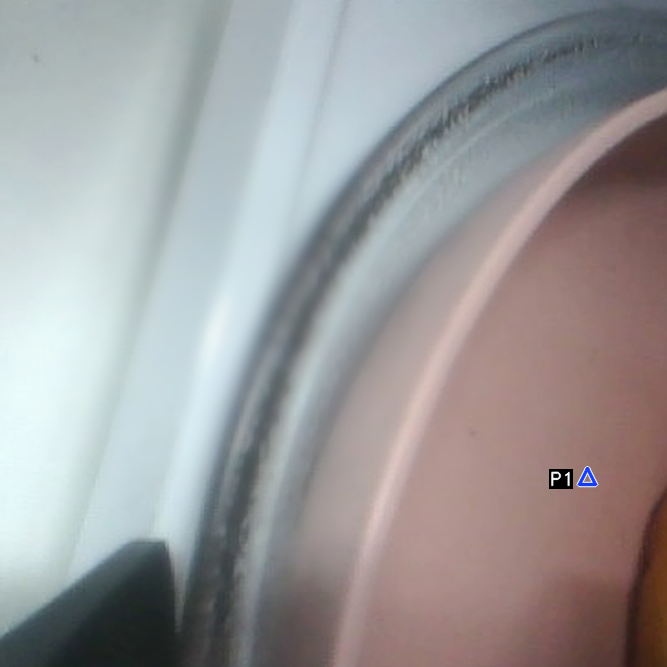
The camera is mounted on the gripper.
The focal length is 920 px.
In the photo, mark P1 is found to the right of the gripper.
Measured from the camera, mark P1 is seven inches away.
